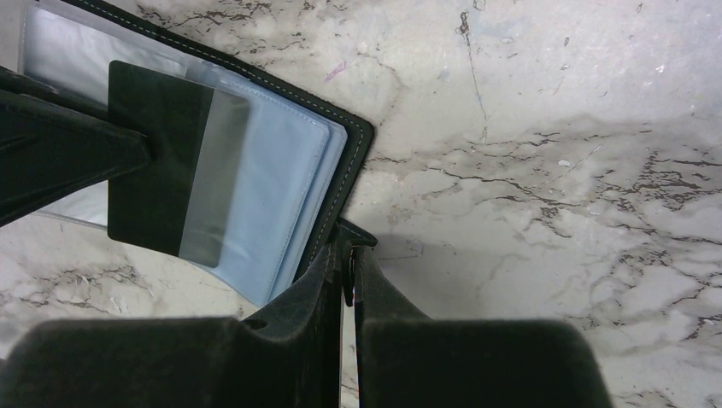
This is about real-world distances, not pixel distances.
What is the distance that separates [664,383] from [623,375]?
13 millimetres

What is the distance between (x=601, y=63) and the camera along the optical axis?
0.379 ft

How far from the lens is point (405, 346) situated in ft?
0.105

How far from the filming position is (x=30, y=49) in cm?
16.9

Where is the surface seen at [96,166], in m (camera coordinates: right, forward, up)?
(-0.104, 0.145, 0.015)

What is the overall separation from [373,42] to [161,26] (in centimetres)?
10.0

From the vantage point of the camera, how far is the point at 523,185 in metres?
0.133

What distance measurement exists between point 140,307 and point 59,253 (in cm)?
6.8

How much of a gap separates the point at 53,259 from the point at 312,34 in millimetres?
228

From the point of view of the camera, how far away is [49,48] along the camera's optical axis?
167 millimetres

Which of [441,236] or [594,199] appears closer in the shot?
[594,199]

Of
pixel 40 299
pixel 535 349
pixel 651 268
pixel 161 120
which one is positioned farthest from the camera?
pixel 40 299

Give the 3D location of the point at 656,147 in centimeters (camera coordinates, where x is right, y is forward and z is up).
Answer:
(9.4, 11.6, 1.8)

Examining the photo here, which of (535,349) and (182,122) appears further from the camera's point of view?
(182,122)

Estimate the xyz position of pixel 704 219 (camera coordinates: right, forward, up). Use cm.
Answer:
(11.0, 11.7, -0.5)

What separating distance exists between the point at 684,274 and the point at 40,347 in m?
0.165

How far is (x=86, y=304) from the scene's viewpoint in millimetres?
239

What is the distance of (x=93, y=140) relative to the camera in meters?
0.140

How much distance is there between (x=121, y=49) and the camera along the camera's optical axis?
0.161 metres

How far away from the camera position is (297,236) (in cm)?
15.9

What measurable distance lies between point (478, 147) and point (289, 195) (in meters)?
0.077

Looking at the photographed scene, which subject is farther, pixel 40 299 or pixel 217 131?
pixel 40 299

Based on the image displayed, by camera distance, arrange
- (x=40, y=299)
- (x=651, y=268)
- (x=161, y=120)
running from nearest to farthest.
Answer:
(x=651, y=268), (x=161, y=120), (x=40, y=299)
